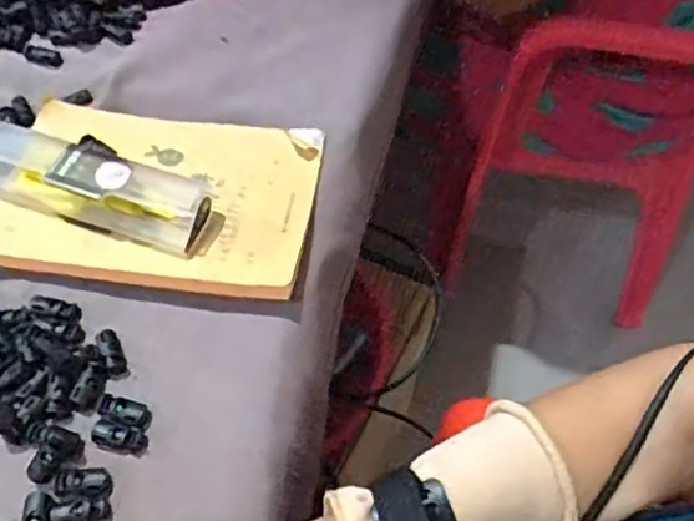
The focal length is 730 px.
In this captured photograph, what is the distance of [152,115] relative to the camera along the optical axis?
0.543 m

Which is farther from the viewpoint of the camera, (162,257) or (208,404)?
(162,257)

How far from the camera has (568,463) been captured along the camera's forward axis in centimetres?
35.7

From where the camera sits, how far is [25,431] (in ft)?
1.293

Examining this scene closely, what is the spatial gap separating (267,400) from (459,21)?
1.437ft

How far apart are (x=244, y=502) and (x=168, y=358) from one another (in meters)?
0.097

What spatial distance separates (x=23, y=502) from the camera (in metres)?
0.372

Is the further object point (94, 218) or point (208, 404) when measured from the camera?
point (94, 218)

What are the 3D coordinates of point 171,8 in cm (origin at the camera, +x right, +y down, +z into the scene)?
(-14.4, -20.6, 59.5)

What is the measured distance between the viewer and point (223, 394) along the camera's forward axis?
424 mm

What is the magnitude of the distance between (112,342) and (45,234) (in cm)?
9.5

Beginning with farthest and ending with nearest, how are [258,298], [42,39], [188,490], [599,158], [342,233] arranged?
[599,158]
[42,39]
[342,233]
[258,298]
[188,490]

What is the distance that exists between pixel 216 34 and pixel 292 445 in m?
0.343

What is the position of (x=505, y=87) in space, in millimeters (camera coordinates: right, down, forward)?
(165, -180, 763)

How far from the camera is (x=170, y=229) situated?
18.47 inches

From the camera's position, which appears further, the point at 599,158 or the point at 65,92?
the point at 599,158

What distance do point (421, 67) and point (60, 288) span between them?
1.479 feet

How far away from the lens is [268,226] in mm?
480

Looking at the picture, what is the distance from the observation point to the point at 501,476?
1.137 ft

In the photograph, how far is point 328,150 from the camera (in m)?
0.523

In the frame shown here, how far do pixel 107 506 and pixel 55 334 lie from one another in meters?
0.109

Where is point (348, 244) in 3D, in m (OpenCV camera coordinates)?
(0.001, -0.011, 0.512)

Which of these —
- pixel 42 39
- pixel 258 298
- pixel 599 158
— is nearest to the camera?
pixel 258 298
